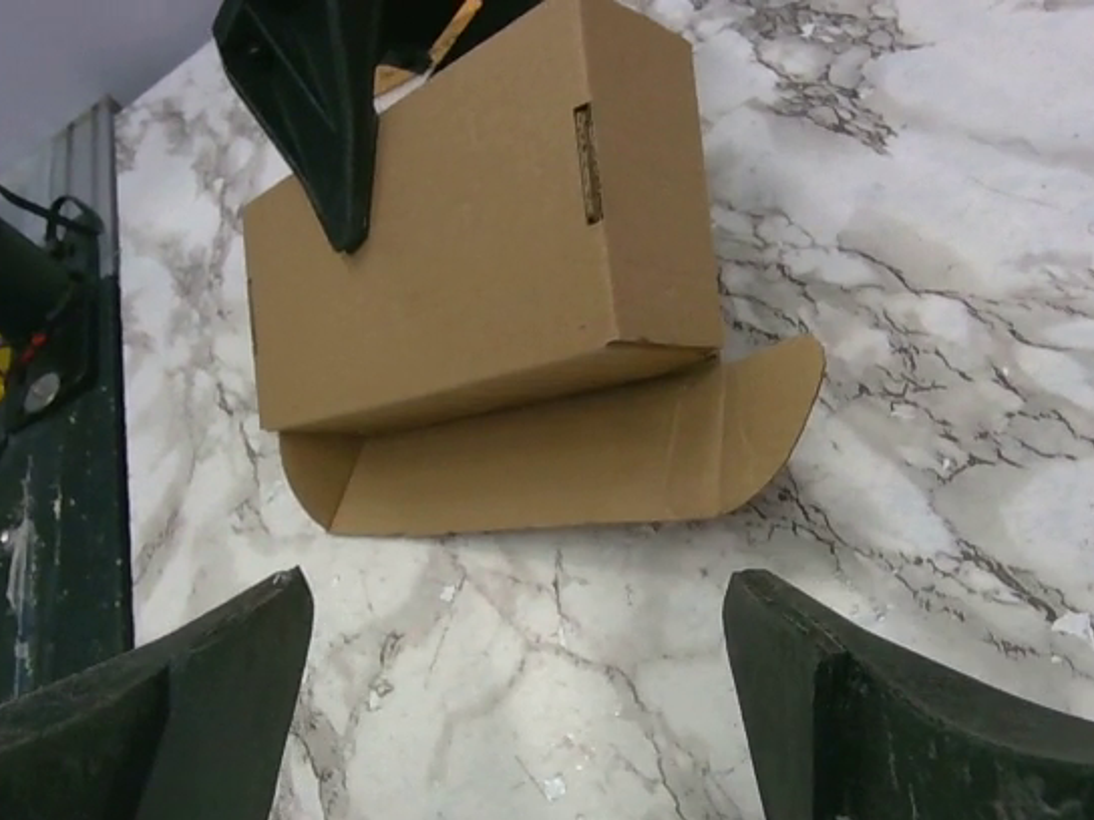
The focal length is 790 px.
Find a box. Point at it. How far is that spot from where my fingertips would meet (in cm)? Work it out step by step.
Where the fingertips would meet: pixel (516, 583), depth ≈ 14.9 cm
Box: pixel (501, 366), depth ≈ 22.1 cm
Ahead = object depth - fingertip depth = 22.1 - 14.9 = 7.2 cm
Right of the fingertips ≈ -0.7 cm
Down from the fingertips ≈ -5.1 cm
Total distance = sqrt(ahead^2 + right^2 + down^2) = sqrt(7.2^2 + (-0.7)^2 + (-5.1)^2) = 8.9 cm
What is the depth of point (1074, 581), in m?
0.205
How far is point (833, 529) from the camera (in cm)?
23.9
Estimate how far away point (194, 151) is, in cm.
57.4
